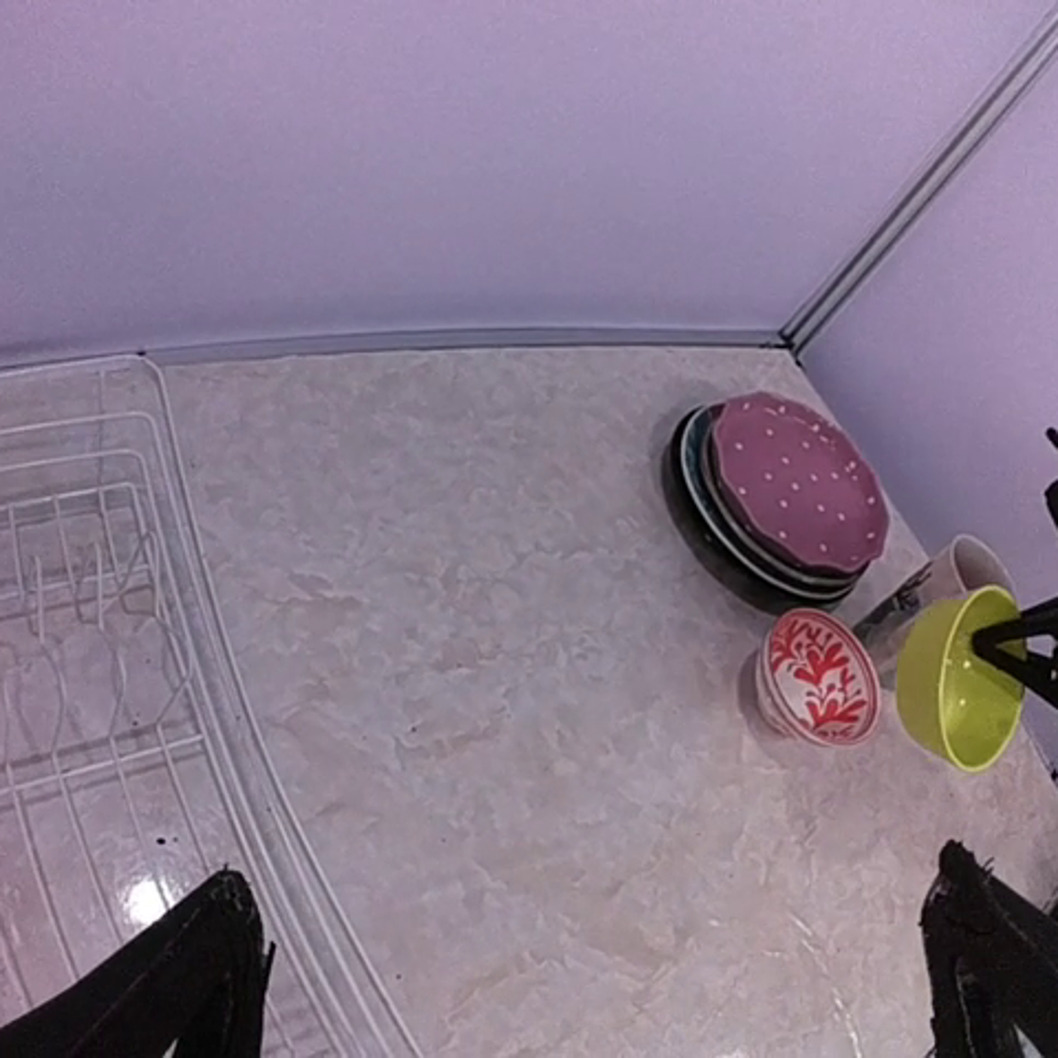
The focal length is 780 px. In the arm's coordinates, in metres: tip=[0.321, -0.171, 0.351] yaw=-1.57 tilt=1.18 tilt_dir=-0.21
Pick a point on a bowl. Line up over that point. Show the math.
Bowl: pixel (959, 706)
Going straight down, the gripper lands at: (299, 1008)
Error right in the image ≈ 0.335 m
Error up in the image ≈ 0.162 m
Image right, in the arm's axes = (cos(yaw), sin(yaw)) = (cos(-1.57), sin(-1.57)) = (0.001, -1.000)
Image up, in the arm's axes = (-sin(yaw), cos(yaw)) = (1.000, 0.001)
Move = error right · image right + error up · image up = 0.335 · (0.001, -1.000) + 0.162 · (1.000, 0.001) = (0.162, -0.335) m
New position = tip + move = (0.321, -0.171) + (0.162, -0.335) = (0.483, -0.506) m
Length of the move = √(0.162² + (-0.335)²) = 0.372 m
Lined up before moving (within 0.02 m)? 0.372 ≥ 0.02, so no
